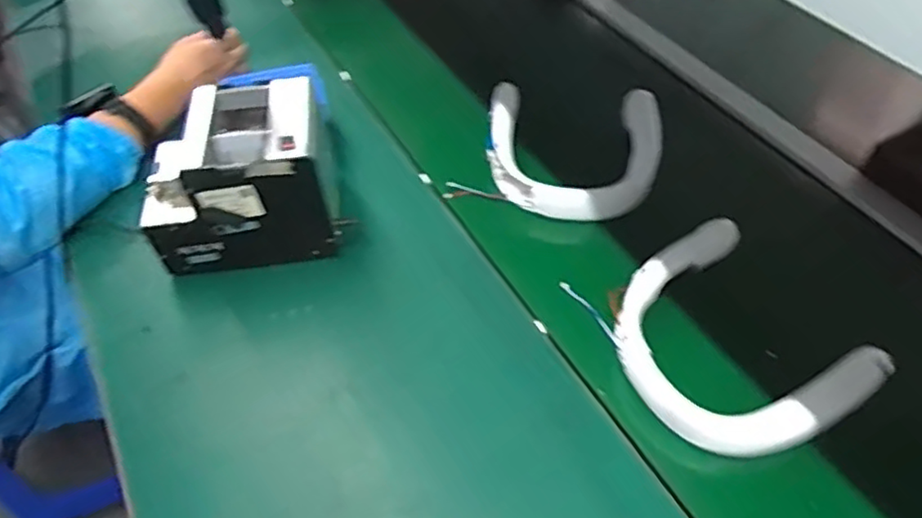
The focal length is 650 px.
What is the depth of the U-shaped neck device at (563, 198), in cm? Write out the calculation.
Edge pixels: (486, 151), (662, 151)
True size ≈ 21.1 cm
Size in the image = 662 - 486 = 176 px
Distance = focal length · true size / size in the image = 650 · 21.1 / 176 = 77.9 cm
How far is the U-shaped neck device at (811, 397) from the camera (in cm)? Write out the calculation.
Edge pixels: (637, 268), (826, 430)
True size ≈ 23.0 cm
Size in the image = √((826 - 637)² + (430 - 268)²) = 249 px
Distance = focal length · true size / size in the image = 650 · 23.0 / 249 = 60.0 cm
